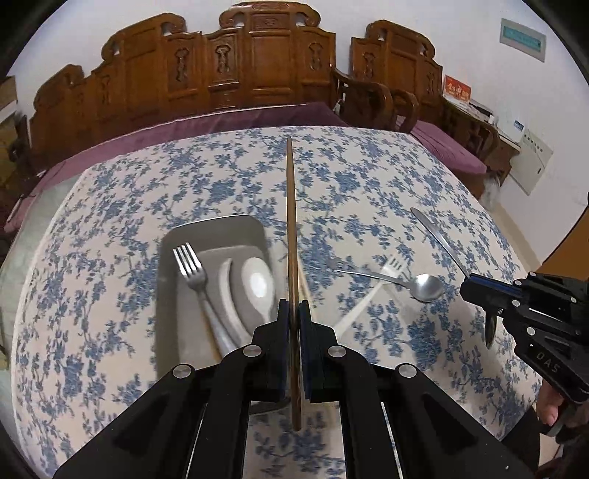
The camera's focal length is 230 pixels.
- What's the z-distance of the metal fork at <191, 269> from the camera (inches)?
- Approx. 10.1 inches.
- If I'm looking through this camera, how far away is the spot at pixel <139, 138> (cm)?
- Approx. 79.2 centimeters.
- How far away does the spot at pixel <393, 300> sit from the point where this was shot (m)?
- Approx. 0.262 meters.
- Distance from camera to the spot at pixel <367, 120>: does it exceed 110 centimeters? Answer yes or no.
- No.
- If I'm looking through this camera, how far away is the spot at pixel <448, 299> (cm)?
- Approx. 26.4 centimeters.
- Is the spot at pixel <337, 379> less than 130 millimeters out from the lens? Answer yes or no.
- Yes.
